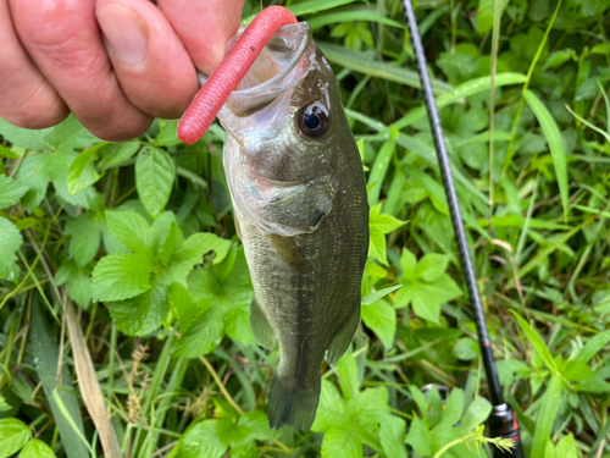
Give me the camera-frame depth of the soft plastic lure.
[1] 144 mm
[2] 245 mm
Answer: [1] 144 mm
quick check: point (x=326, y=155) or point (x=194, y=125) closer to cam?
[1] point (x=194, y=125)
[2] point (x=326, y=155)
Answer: [1] point (x=194, y=125)
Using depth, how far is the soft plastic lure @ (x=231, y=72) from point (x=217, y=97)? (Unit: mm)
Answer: 10 mm
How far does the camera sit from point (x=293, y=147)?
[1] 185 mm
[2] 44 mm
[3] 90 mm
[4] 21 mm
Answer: [1] 185 mm
